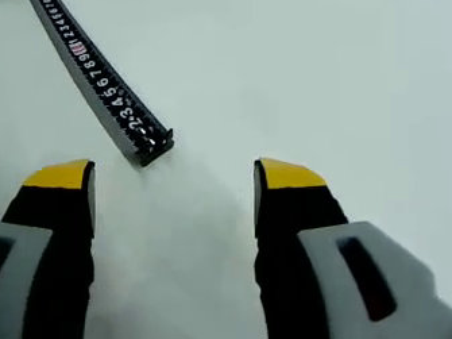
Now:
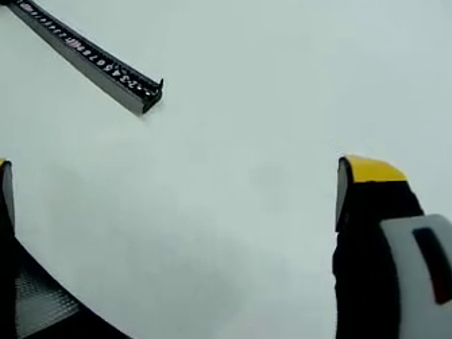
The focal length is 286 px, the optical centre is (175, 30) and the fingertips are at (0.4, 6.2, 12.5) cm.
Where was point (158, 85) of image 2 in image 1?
[167, 129]
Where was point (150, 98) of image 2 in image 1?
[152, 145]
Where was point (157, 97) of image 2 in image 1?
[164, 148]
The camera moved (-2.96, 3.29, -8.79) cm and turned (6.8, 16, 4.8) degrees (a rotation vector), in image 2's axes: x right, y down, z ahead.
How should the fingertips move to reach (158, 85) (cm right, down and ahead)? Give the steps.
Match in image 1: (167, 129)
Lens distortion: small
With the camera's turn undone = (167, 129) rotated by (-6.8, -16, -4.8) degrees = (93, 179)
Disparity in y = 179 − 85 = 94 px
Pixels from centre = 179 − 30 = 149 px
Depth = (focal length × move down − pixels from centre × move ahead) / disparity = (286 × 3.29 − 149 × (-8.79)) / 94 = (940.94 − (-1309.71)) / 94 = 2250.65 / 94 = 23.9 cm
Right of the camera = (x − centre x) × depth / focal length = (158 − 175) × 23.9 / 286 = -1.4 cm
Down from the camera = (y − centre y) × depth / focal length = (85 − 30) × 23.9 / 286 = 4.6 cm
From the fingertips = (right, down, depth) − fingertips = (-1.4, 4.6, 23.9) − (0.4, 6.2, 12.5) = (-1.8, -1.6, 11.4) cm
Is that point where the fingertips would close? no
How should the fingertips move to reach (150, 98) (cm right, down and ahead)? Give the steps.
Match in image 1: (152, 145)
Lens distortion: small
With the camera's turn undone = (152, 145) rotated by (-6.8, -16, -4.8) degrees = (76, 201)
Disparity in y = 201 − 98 = 103 px
Pixels from centre = 201 − 30 = 171 px
Depth = (focal length × move down − pixels from centre × move ahead) / disparity = (286 × 3.29 − 171 × (-8.79)) / 103 = (940.94 − (-1503.09)) / 103 = 2444.03 / 103 = 23.7 cm
Right of the camera ≈ -2.1 cm
Down from the camera ≈ 5.8 cm
From the fingertips = (right, down, depth) − fingertips = (-2.1, 5.8, 23.7) − (0.4, 6.2, 12.5) = (-2.5, -0.4, 11.2) cm
Is that point where the fingertips would close? no
